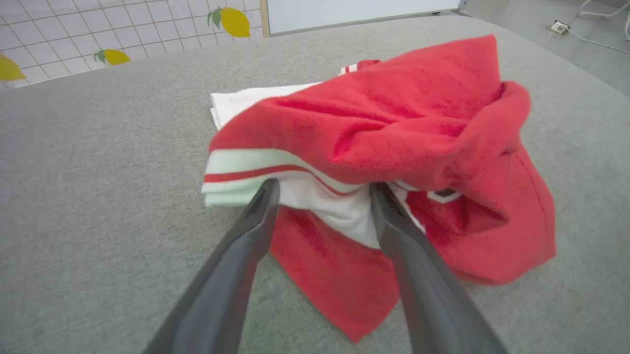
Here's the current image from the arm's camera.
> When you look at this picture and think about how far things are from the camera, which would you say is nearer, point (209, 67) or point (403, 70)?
point (403, 70)
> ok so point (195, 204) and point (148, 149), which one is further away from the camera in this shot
point (148, 149)
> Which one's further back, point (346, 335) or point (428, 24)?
point (428, 24)
